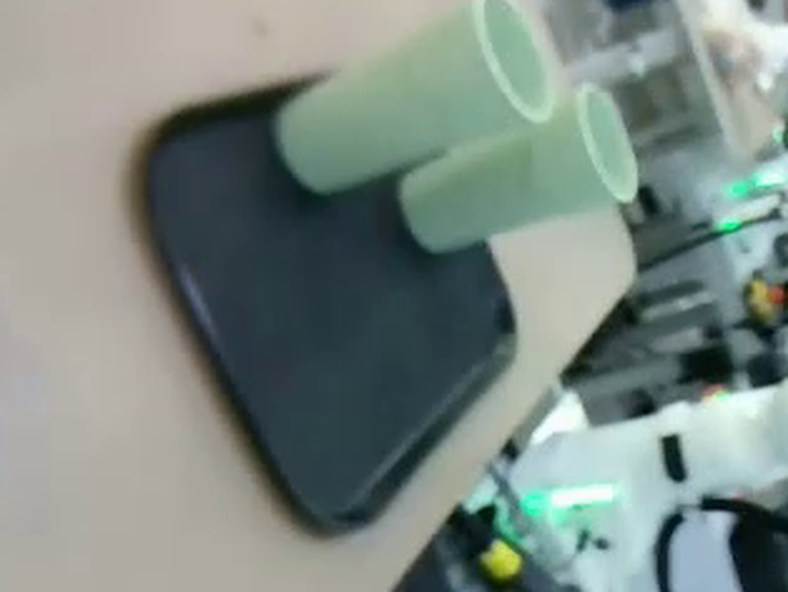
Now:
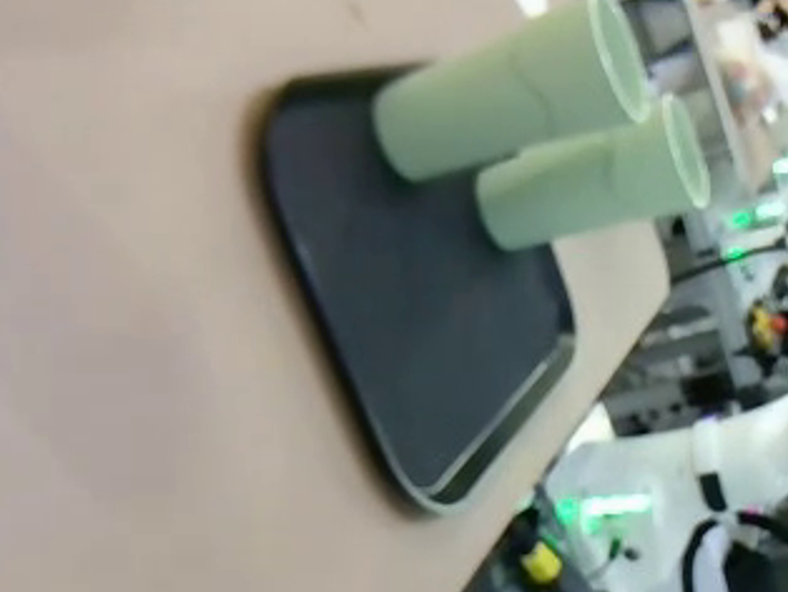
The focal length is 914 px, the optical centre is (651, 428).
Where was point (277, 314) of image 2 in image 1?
[167, 349]
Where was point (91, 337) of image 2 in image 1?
out of view
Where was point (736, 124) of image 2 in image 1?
[726, 94]
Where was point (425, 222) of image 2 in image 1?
[340, 234]
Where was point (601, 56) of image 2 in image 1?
[489, 63]
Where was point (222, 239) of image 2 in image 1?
[105, 280]
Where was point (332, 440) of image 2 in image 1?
[230, 469]
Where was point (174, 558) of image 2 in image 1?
out of view
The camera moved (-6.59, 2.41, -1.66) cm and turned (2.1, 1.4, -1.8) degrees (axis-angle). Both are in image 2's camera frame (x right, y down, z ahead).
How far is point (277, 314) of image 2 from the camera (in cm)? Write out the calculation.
Same point in image 1: (167, 349)
Lens distortion: too large to triangulate
Estimated depth ~ 42.6 cm
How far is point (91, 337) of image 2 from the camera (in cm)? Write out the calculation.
Same point in image 1: out of view, so can't triangulate
Estimated depth ~ 31.0 cm
